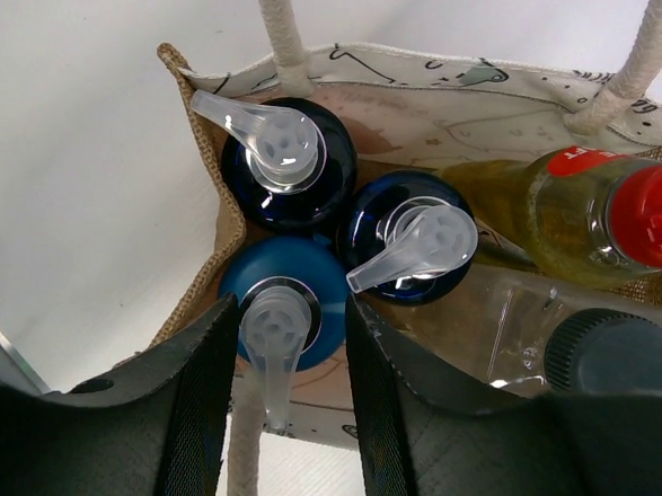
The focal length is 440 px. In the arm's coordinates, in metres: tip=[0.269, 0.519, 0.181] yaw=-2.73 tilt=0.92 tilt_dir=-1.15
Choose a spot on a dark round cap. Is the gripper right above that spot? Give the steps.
Dark round cap: pixel (606, 351)
Where the gripper would land: (290, 299)
Error right in the image: about 0.094 m
Error up in the image: about -0.013 m
Image right, in the arm's axes = (cos(yaw), sin(yaw)) = (cos(-2.73), sin(-2.73)) = (-0.916, -0.400)
Image up, in the arm's axes = (-sin(yaw), cos(yaw)) = (0.400, -0.916)
Move = error right * image right + error up * image up = 0.094 * (-0.916, -0.400) + (-0.013) * (0.400, -0.916) = (-0.091, -0.026) m
Target = tip + move = (0.269, 0.519) + (-0.091, -0.026) = (0.178, 0.493) m
Distance to move = sqrt((-0.091)^2 + (-0.026)^2) = 0.095 m
Lined up (within 0.02 m)? 0.095 >= 0.02, so no
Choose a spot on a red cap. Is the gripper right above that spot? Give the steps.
Red cap: pixel (635, 212)
Where the gripper would land: (290, 299)
Error right in the image: about 0.093 m
Error up in the image: about 0.027 m
Image right, in the arm's axes = (cos(yaw), sin(yaw)) = (cos(-2.73), sin(-2.73)) = (-0.916, -0.400)
Image up, in the arm's axes = (-sin(yaw), cos(yaw)) = (0.400, -0.916)
Move = error right * image right + error up * image up = 0.093 * (-0.916, -0.400) + 0.027 * (0.400, -0.916) = (-0.074, -0.062) m
Target = tip + move = (0.269, 0.519) + (-0.074, -0.062) = (0.195, 0.457) m
Distance to move = sqrt((-0.074)^2 + (-0.062)^2) = 0.097 m
Lined up (within 0.02 m)? 0.097 >= 0.02, so no
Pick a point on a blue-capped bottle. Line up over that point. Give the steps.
Blue-capped bottle: pixel (290, 156)
Where the gripper would land: (290, 299)
Error right in the image: about 0.001 m
Error up in the image: about 0.044 m
Image right, in the arm's axes = (cos(yaw), sin(yaw)) = (cos(-2.73), sin(-2.73)) = (-0.916, -0.400)
Image up, in the arm's axes = (-sin(yaw), cos(yaw)) = (0.400, -0.916)
Move = error right * image right + error up * image up = 0.001 * (-0.916, -0.400) + 0.044 * (0.400, -0.916) = (0.017, -0.041) m
Target = tip + move = (0.269, 0.519) + (0.017, -0.041) = (0.286, 0.478) m
Distance to move = sqrt(0.017^2 + (-0.041)^2) = 0.044 m
Lined up already (within 0.02 m)? 0.044 >= 0.02, so no
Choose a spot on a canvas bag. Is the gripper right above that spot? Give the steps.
Canvas bag: pixel (427, 111)
Where the gripper would land: (290, 299)
Error right in the image: about 0.061 m
Error up in the image: about 0.082 m
Image right, in the arm's axes = (cos(yaw), sin(yaw)) = (cos(-2.73), sin(-2.73)) = (-0.916, -0.400)
Image up, in the arm's axes = (-sin(yaw), cos(yaw)) = (0.400, -0.916)
Move = error right * image right + error up * image up = 0.061 * (-0.916, -0.400) + 0.082 * (0.400, -0.916) = (-0.023, -0.100) m
Target = tip + move = (0.269, 0.519) + (-0.023, -0.100) = (0.246, 0.419) m
Distance to move = sqrt((-0.023)^2 + (-0.100)^2) = 0.103 m
Lined up (within 0.02 m)? 0.103 >= 0.02, so no
